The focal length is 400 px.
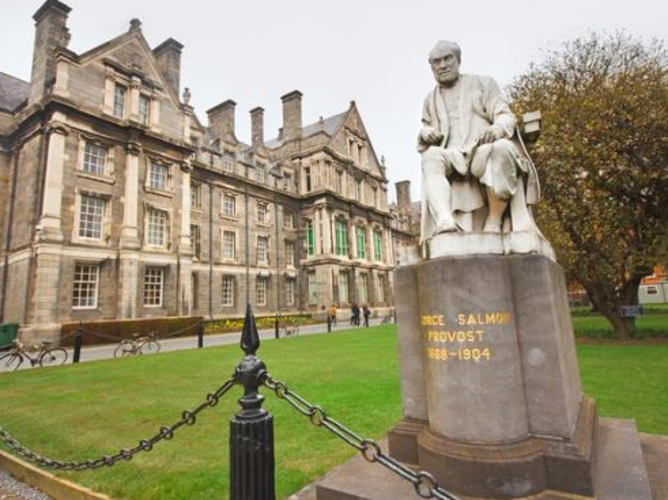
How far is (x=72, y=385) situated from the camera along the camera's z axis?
892cm

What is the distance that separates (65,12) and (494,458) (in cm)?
2829

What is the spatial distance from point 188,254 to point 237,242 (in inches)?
252

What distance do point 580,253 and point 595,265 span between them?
0.61 meters

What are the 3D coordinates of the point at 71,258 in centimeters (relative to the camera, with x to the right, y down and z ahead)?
(-1257, 41, 1915)

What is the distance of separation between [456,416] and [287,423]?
130 inches

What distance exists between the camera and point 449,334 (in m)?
2.97

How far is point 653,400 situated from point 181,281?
2221 cm

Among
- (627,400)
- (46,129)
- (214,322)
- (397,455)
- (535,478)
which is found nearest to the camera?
(535,478)

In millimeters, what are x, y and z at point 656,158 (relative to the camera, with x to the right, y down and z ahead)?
(9939, -2836, 11962)

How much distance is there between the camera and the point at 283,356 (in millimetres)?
12391

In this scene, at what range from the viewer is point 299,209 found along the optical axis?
119ft

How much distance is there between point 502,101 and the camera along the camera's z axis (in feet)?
12.2

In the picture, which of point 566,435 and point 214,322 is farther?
point 214,322

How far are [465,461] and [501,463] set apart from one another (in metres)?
0.23

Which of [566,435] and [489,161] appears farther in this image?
[489,161]

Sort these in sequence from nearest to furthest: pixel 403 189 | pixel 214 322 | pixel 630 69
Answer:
pixel 630 69
pixel 214 322
pixel 403 189

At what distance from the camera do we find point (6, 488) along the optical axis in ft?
14.1

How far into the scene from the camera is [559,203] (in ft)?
42.7

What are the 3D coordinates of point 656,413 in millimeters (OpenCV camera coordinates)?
(4254, 2158, 5208)

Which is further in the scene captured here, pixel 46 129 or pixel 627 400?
pixel 46 129

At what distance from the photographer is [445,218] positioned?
3333 mm

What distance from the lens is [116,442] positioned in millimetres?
4950
